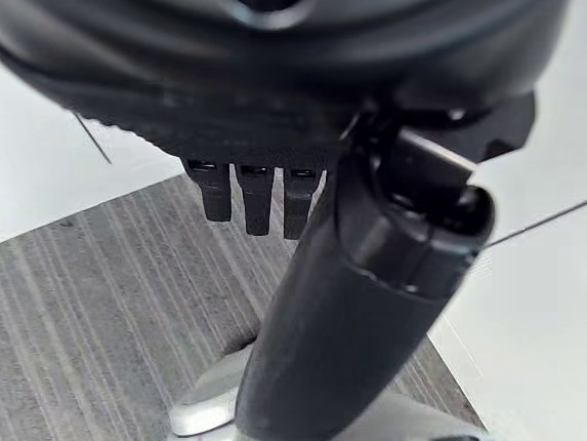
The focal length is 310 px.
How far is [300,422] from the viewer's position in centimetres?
8.0

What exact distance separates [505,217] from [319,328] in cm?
36.8

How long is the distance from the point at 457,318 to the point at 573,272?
0.258 meters

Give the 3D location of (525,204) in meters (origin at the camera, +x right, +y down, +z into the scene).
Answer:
(0.244, -0.017, 0.317)

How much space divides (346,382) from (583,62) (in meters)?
0.297

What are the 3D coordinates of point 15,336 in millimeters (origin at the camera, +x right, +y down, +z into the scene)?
(-444, 187, 506)

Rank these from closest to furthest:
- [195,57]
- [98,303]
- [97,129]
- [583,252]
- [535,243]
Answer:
[195,57] → [583,252] → [535,243] → [97,129] → [98,303]

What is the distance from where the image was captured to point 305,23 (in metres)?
0.046

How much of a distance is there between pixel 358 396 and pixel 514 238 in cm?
36.7

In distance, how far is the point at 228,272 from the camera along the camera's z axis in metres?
0.595

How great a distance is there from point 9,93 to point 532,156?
0.548 metres

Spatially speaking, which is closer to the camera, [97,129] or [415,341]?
[415,341]

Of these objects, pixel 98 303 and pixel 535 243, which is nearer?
pixel 535 243

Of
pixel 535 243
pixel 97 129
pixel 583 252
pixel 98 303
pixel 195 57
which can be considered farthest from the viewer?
pixel 98 303

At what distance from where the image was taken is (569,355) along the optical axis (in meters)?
0.346

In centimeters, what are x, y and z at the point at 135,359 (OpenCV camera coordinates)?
(-26.3, 23.2, 51.9)

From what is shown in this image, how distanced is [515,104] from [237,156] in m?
0.060

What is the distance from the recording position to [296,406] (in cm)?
7.7

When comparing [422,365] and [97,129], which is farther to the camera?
[422,365]

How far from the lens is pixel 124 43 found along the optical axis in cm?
5.0

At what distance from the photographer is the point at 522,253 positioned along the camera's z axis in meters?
0.345

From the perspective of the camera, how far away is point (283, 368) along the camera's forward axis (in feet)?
0.232

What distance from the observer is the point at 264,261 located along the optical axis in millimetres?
613
